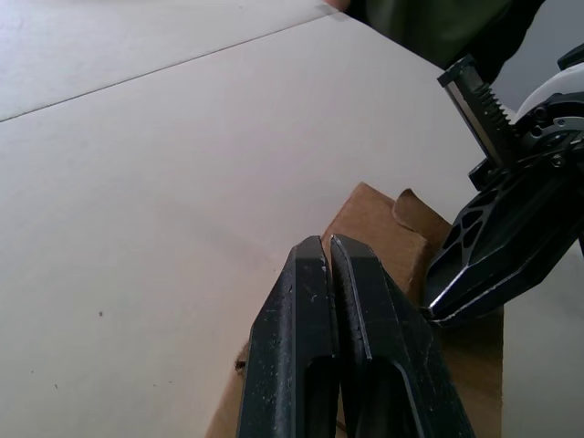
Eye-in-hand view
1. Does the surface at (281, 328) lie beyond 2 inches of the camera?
yes
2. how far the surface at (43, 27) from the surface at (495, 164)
~12.3 inches
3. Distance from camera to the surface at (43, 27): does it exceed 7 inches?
yes
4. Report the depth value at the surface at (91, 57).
~10.2 inches
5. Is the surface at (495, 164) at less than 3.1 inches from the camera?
no
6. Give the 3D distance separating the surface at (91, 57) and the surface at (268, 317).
~10.8 inches
